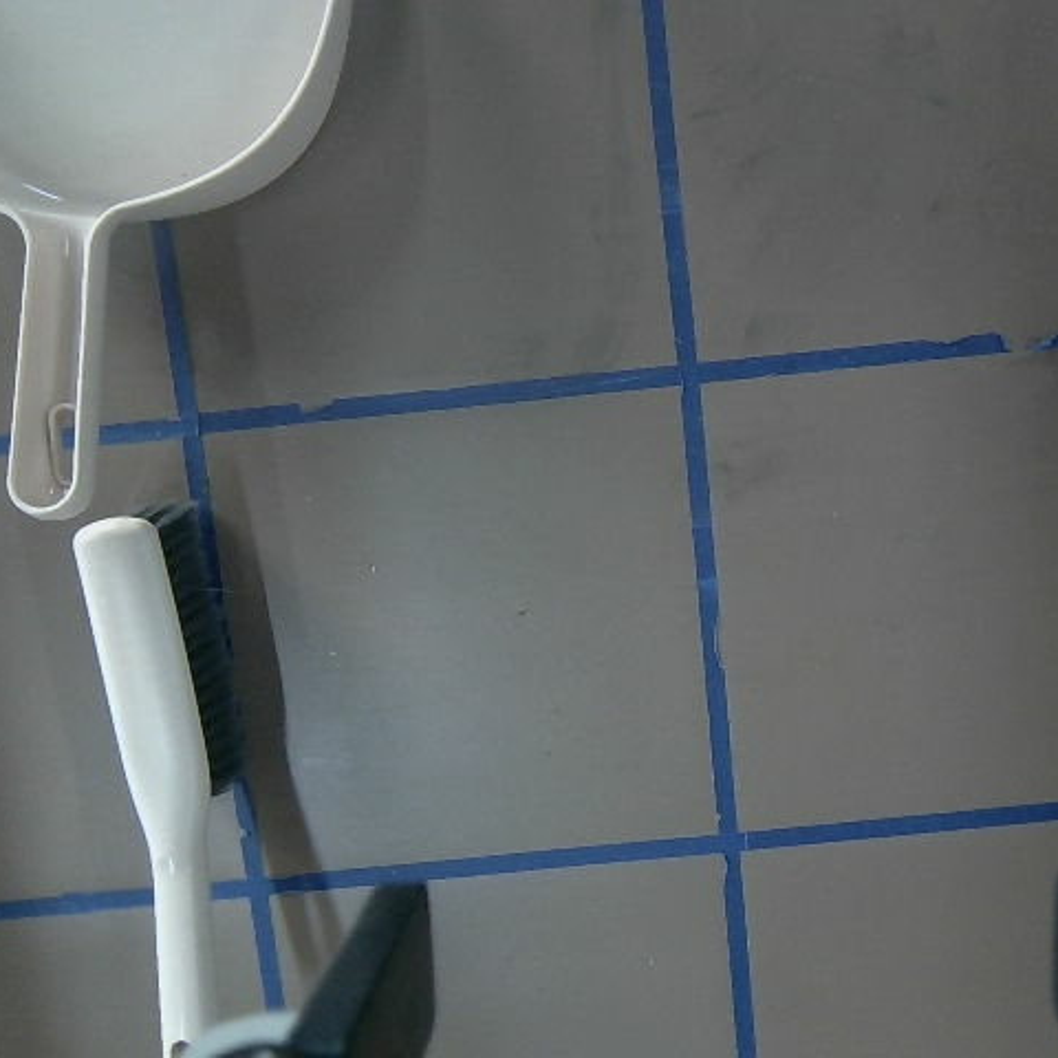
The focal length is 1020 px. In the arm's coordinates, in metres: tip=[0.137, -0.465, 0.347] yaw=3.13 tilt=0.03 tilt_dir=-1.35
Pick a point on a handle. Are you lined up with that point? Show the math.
Handle: at (67, 247)
Going straight down, the gripper lands at: (694, 603)
Offset right in the picture ≈ -0.270 m
Offset up in the picture ≈ 0.167 m
Picture right, in the arm's axes = (cos(yaw), sin(yaw)) = (cos(3.13), sin(3.13)) = (-1.000, 0.012)
Picture up, in the arm's axes = (-sin(yaw), cos(yaw)) = (-0.012, -1.000)
Move = offset right × picture right + offset up × picture up = -0.270 × (-1.000, 0.012) + 0.167 × (-0.012, -1.000) = (0.268, -0.170) m
Target = tip + move = (0.137, -0.465) + (0.268, -0.170) = (0.405, -0.635) m
Distance to move = √(0.268² + (-0.170)²) = 0.317 m
Lined up (within 0.02 m)? 0.317 ≥ 0.02, so no
